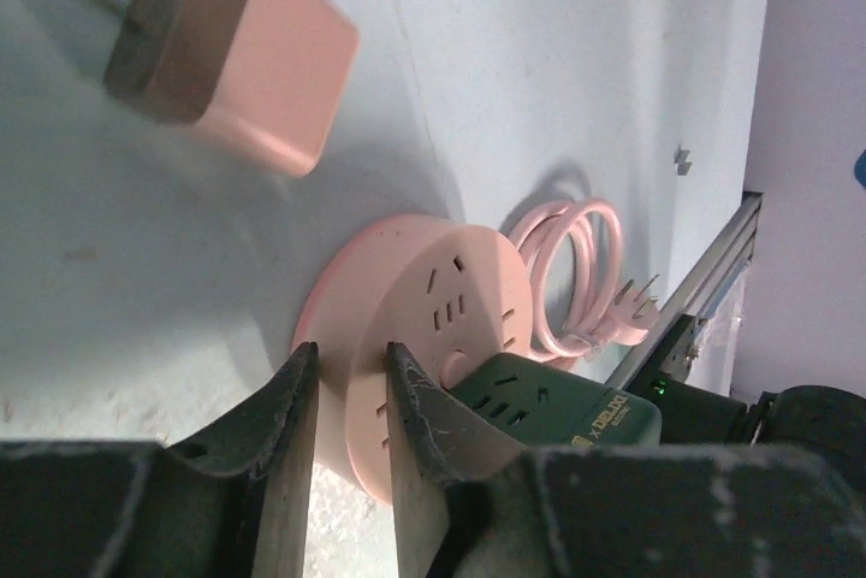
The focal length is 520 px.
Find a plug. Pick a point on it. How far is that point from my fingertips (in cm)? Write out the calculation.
Where the fingertips would meet: pixel (351, 351), depth ≈ 14.9 cm
Plug: pixel (634, 312), depth ≈ 28.2 cm
Forward = object depth − fingertip depth = 28.2 − 14.9 = 13.3 cm
Right of the fingertips ≈ 15.3 cm
Down from the fingertips ≈ -0.5 cm
Total distance = √(forward² + right² + down²) = √(13.3² + 15.3² + (-0.5)²) = 20.3 cm
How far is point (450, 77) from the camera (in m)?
0.186
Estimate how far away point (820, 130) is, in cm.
48.9
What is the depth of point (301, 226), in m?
0.156
